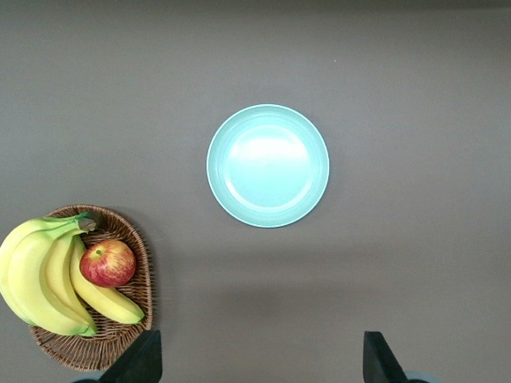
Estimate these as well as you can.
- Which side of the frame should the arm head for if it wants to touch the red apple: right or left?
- left
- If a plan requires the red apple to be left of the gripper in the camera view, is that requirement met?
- yes
